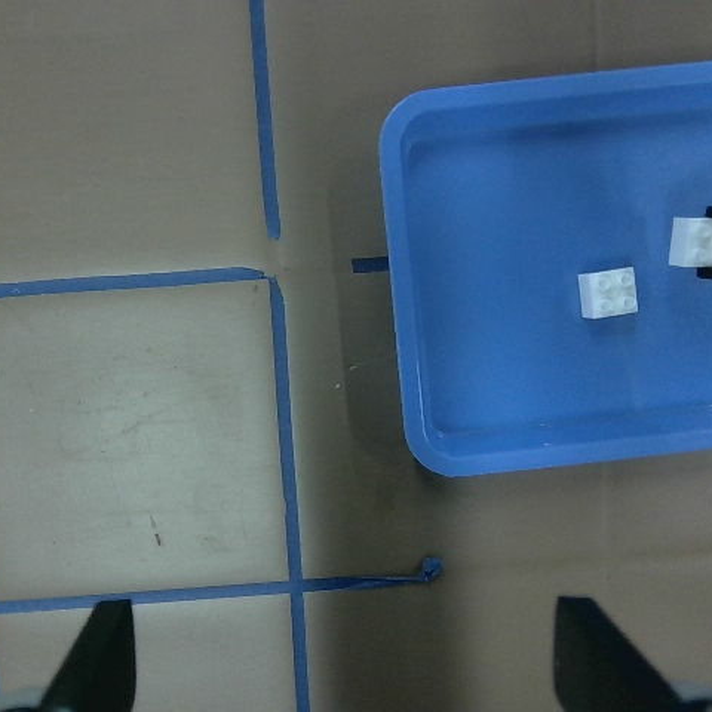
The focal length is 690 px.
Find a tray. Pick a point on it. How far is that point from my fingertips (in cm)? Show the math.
Where the fingertips would meet: at (347, 604), depth ~ 16.0 cm
Tray: at (530, 184), depth ~ 49.5 cm
Ahead = object depth - fingertip depth = 49.5 - 16.0 = 33.5 cm
Right of the fingertips ~ 15.6 cm
Down from the fingertips ~ -18.1 cm
Total distance = sqrt(ahead**2 + right**2 + down**2) = sqrt(33.5**2 + 15.6**2 + (-18.1)**2) = 41.1 cm
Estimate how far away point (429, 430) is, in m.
0.495
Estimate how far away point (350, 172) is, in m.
0.494
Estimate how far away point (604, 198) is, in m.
0.497
